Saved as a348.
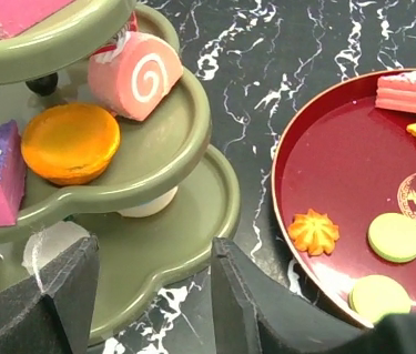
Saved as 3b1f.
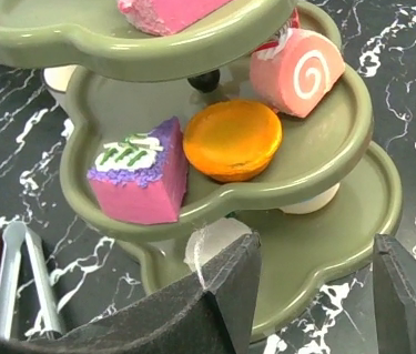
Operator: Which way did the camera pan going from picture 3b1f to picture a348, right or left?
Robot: right
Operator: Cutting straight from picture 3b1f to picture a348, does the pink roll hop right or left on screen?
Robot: left
